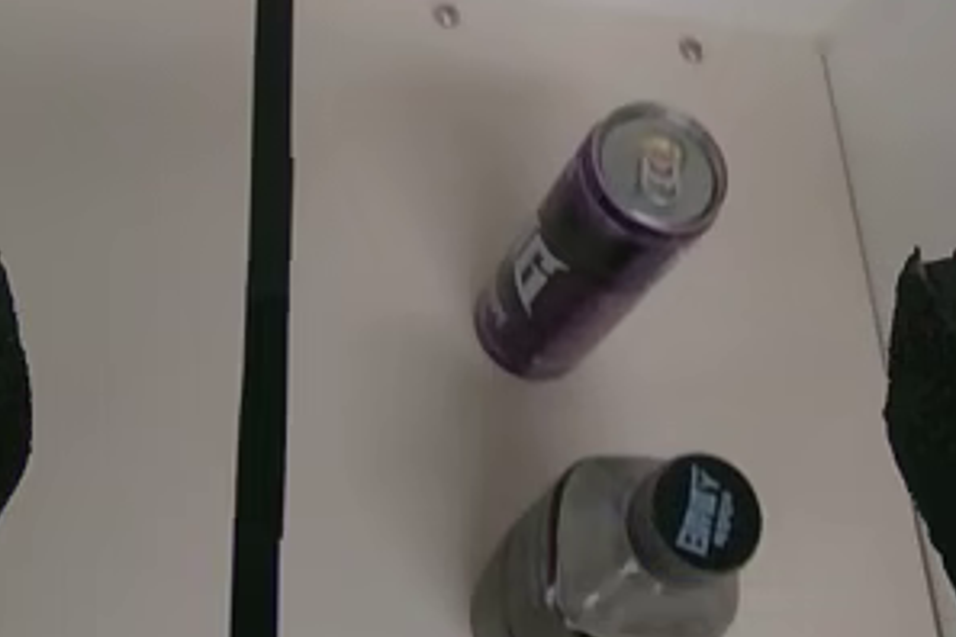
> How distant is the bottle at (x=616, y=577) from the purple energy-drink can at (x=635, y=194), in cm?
approx 13.5 centimeters
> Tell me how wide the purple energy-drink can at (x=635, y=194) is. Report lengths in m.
Looks like 0.051 meters.
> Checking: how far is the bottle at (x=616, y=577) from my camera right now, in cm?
The camera is 40.8 centimeters from the bottle at (x=616, y=577).
